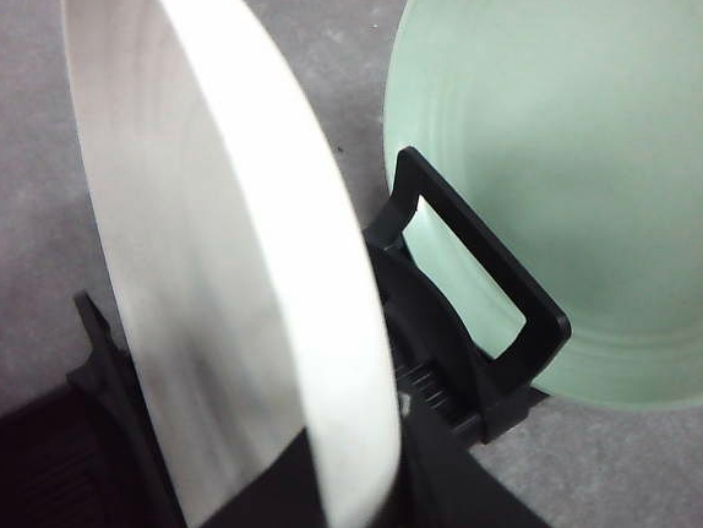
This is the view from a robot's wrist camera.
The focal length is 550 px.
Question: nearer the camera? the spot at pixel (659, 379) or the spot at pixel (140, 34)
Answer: The spot at pixel (140, 34).

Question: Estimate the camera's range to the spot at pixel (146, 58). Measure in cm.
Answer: 14.9 cm.

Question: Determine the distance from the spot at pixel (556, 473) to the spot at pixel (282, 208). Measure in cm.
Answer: 22.1 cm.

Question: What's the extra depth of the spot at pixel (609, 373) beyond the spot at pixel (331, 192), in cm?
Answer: 13.8 cm.

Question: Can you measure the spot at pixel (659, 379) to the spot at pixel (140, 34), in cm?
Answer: 20.1 cm.

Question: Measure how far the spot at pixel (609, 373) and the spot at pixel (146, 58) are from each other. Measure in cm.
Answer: 19.4 cm.

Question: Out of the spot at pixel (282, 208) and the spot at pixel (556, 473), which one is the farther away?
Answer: The spot at pixel (556, 473).

